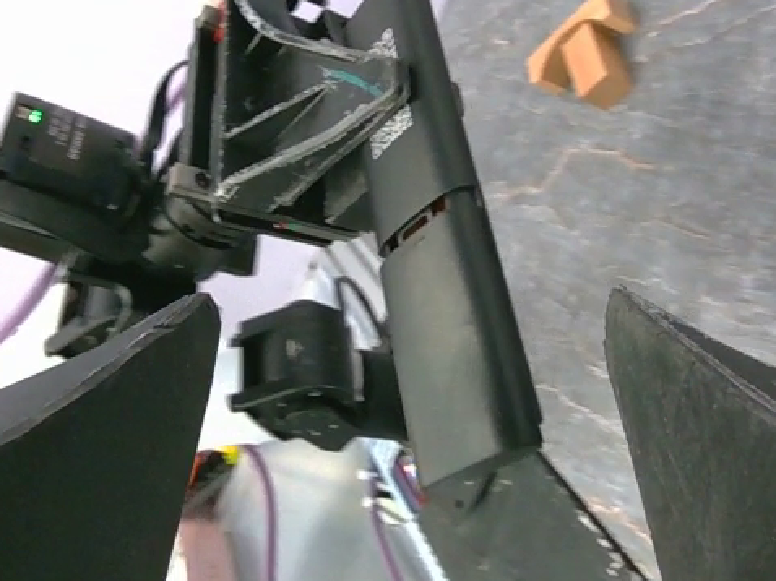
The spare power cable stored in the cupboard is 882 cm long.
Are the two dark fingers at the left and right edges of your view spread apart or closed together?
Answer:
Spread apart.
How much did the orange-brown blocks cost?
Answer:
I can't tell that from the photo.
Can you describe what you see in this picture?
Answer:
Another black robot arm with a flat-fingered gripper reaches over a grey, cracked-looking surface, with orange-brown blocks near the top and my own gripper's dark fingers at the sides.
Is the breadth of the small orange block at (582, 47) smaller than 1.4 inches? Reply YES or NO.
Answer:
NO.
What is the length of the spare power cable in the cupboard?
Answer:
882 cm.
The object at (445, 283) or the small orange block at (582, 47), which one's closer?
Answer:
The object at (445, 283) is in front.
